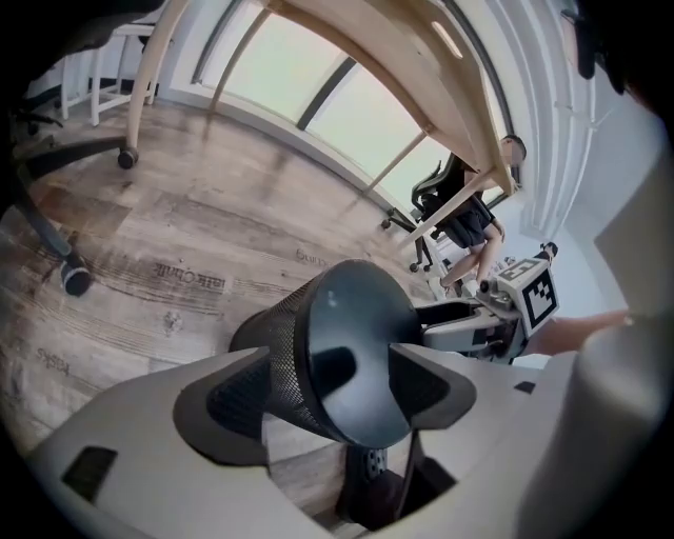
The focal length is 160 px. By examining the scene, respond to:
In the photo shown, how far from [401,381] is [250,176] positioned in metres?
0.704

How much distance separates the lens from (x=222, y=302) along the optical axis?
290 millimetres

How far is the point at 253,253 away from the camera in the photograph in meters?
0.390

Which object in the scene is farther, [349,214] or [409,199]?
[409,199]

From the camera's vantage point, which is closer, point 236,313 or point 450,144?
point 236,313

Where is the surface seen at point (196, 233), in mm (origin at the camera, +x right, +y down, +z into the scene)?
(-332, -88, 309)

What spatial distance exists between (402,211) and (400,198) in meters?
0.264

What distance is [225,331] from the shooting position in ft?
0.883

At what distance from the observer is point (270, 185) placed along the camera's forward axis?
56.1cm

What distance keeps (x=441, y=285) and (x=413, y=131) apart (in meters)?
1.396

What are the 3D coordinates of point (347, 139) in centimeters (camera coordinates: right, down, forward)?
(11.8, -112.2, 113.6)

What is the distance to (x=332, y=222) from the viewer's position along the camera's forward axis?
2.323ft

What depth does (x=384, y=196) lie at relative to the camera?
1381 millimetres

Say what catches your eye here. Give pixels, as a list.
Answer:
- wastebasket [347, 316]

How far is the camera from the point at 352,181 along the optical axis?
1.160 metres

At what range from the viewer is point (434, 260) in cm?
161.8

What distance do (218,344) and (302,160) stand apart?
40.47 inches
